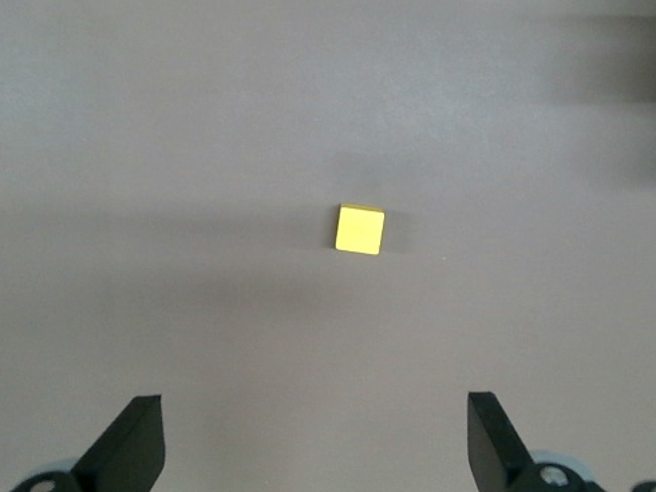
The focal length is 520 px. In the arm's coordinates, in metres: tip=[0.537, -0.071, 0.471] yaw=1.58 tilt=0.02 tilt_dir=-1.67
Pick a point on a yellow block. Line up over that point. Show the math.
Yellow block: at (360, 230)
Spot straight below the gripper: (345, 224)
Gap right in the image ~ 0.017 m
Gap up in the image ~ -0.007 m
Image right, in the arm's axes = (cos(yaw), sin(yaw)) = (cos(1.58), sin(1.58)) = (-0.009, 1.000)
Image up, in the arm's axes = (-sin(yaw), cos(yaw)) = (-1.000, -0.009)
Move = gap right * image right + gap up * image up = 0.017 * (-0.009, 1.000) + (-0.007) * (-1.000, -0.009) = (0.007, 0.017) m
Target = tip + move = (0.537, -0.071) + (0.007, 0.017) = (0.544, -0.054) m
Distance to move = sqrt(0.007**2 + 0.017**2) = 0.018 m
Lined up before moving (within 0.02 m)? 0.018 < 0.02, so yes
